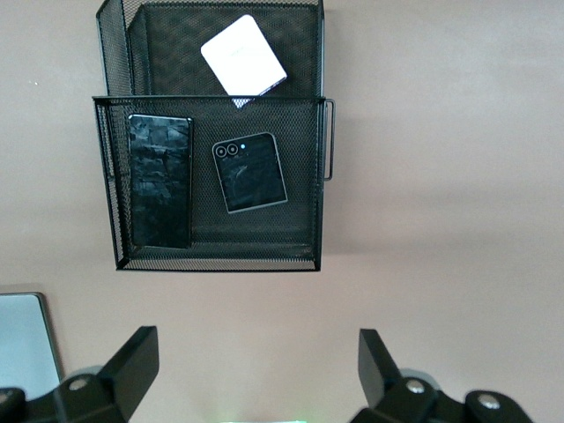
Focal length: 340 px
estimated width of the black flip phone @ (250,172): 70 mm
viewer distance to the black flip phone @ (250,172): 389 mm
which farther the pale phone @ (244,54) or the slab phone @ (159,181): The pale phone
